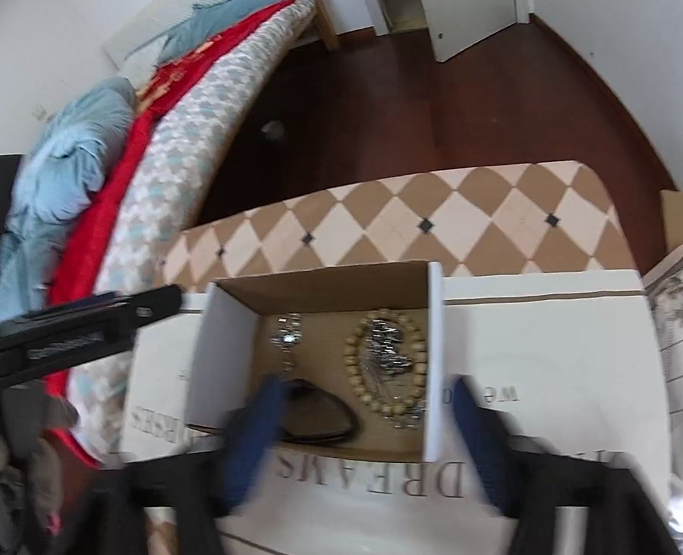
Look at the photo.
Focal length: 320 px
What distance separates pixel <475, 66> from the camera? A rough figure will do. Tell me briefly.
Estimated at 112 cm.
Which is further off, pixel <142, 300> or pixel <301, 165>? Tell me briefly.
Looks like pixel <301, 165>.
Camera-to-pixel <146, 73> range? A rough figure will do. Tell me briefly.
135 cm from the camera.
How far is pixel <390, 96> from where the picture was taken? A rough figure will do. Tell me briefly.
117 cm from the camera.
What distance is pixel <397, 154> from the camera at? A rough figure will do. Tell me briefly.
Looks like 99 cm.
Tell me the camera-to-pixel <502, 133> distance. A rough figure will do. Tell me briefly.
Looks like 89 cm.
